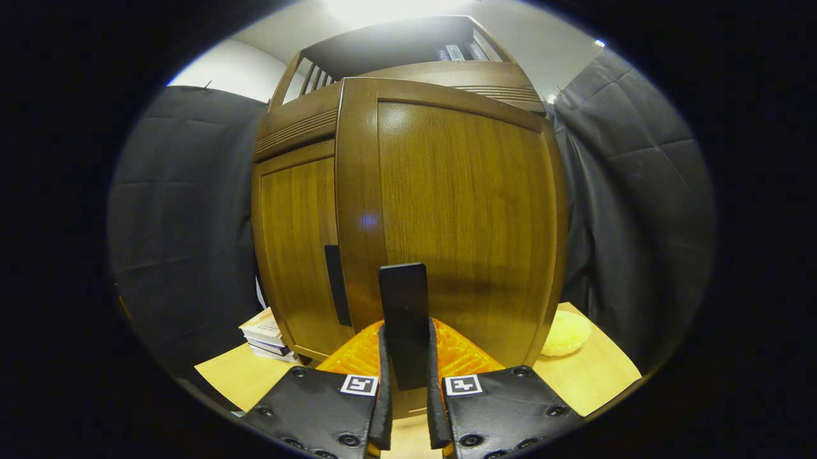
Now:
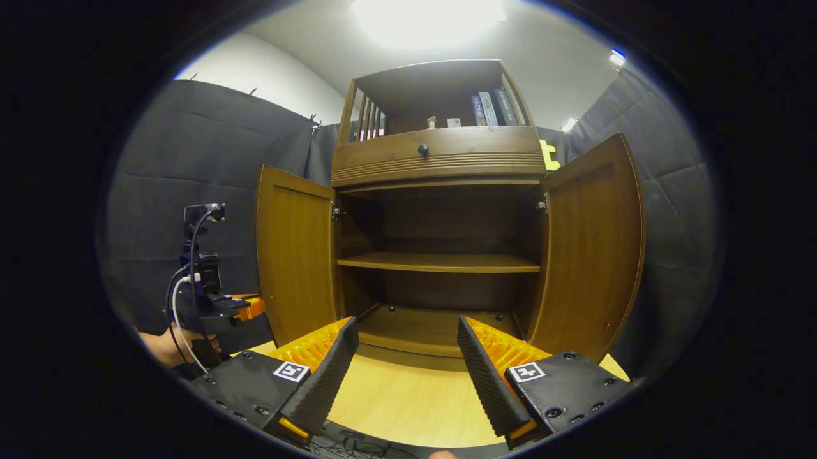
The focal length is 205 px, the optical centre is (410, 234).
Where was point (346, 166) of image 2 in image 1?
[269, 132]
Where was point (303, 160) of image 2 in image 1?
hidden
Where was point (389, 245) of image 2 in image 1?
hidden
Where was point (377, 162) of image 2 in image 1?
[302, 120]
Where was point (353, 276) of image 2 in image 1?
hidden
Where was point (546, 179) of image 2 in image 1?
[548, 118]
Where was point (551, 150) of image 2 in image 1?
hidden
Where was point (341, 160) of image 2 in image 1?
[266, 127]
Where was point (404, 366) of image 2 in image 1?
hidden
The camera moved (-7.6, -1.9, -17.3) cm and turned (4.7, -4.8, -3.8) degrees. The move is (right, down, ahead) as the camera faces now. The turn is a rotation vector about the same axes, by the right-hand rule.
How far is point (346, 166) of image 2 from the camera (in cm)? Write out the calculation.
In image 1: (269, 132)
Lens distortion: too large to triangulate
Depth ≈ 52.2 cm
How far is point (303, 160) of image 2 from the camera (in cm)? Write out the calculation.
In image 1: hidden, so can't triangulate
Depth ≈ 112.0 cm
